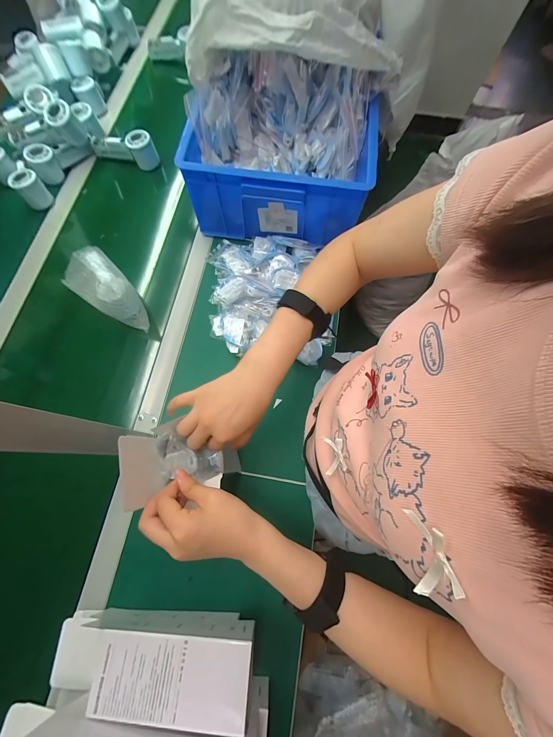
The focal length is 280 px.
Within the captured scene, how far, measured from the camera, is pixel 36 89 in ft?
1.946

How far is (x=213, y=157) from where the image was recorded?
22.20 inches

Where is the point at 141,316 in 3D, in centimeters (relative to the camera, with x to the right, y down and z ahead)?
(-26.1, -10.1, 54.9)

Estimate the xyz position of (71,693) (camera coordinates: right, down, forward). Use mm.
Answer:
(-251, 397, 346)

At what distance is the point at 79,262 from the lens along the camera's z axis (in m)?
0.560

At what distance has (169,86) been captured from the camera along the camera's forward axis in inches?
35.32

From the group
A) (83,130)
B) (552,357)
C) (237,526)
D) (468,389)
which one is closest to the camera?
(552,357)

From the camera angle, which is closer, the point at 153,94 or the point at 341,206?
the point at 341,206

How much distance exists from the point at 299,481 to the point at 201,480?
0.688ft

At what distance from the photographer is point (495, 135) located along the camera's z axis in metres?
0.808

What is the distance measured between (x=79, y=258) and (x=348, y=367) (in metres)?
0.575

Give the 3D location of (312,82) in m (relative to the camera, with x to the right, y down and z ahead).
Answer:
(0.072, -0.565, 0.560)

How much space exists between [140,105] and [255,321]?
909 millimetres

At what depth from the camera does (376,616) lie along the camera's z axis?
0.833 ft

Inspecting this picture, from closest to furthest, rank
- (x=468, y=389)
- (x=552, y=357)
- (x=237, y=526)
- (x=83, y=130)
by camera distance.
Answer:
1. (x=552, y=357)
2. (x=468, y=389)
3. (x=237, y=526)
4. (x=83, y=130)

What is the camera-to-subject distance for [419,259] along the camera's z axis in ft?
0.919

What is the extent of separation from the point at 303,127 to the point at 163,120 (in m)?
0.755

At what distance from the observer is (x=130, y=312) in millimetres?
518

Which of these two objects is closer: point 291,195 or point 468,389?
point 468,389

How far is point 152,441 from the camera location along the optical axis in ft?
1.044

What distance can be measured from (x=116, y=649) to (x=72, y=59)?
3.703 feet

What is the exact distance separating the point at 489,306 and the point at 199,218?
57.6 cm

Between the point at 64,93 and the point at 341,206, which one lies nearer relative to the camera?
the point at 341,206
